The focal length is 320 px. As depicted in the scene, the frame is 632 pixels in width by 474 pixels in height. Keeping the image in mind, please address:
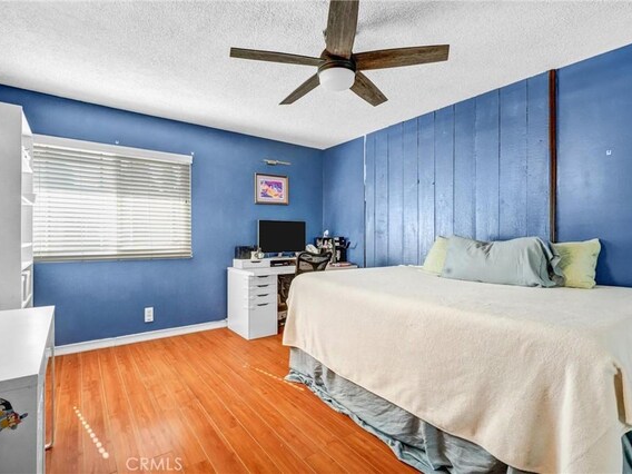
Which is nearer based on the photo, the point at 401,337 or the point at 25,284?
the point at 401,337

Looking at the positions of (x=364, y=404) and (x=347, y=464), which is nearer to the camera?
(x=347, y=464)

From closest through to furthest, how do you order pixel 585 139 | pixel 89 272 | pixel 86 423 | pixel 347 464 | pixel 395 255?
pixel 347 464, pixel 86 423, pixel 585 139, pixel 89 272, pixel 395 255

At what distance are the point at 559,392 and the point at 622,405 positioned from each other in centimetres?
17

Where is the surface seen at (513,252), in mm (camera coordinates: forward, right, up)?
(2367, 1448, -111)

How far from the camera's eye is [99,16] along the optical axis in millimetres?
1907

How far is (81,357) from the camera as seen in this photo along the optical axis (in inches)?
120

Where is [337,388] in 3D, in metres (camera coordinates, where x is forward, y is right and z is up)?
(2.25, 0.15, -1.07)

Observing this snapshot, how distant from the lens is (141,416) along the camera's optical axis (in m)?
2.08

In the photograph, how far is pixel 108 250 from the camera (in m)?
3.35

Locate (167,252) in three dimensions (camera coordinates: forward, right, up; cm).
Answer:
(370, -173, -18)

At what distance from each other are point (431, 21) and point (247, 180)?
9.50 ft

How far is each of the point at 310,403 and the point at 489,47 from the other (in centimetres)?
279

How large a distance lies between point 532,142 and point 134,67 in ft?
10.8

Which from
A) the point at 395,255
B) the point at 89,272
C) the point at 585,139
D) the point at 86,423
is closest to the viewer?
the point at 86,423

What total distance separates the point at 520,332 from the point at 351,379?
112cm

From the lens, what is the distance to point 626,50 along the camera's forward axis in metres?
2.24

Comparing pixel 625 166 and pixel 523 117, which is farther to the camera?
pixel 523 117

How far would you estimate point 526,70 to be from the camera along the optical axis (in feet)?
8.47

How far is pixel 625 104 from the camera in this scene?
2246 mm

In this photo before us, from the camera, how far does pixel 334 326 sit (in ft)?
7.50

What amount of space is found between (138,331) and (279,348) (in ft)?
5.22

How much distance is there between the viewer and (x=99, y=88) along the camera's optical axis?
2.87m
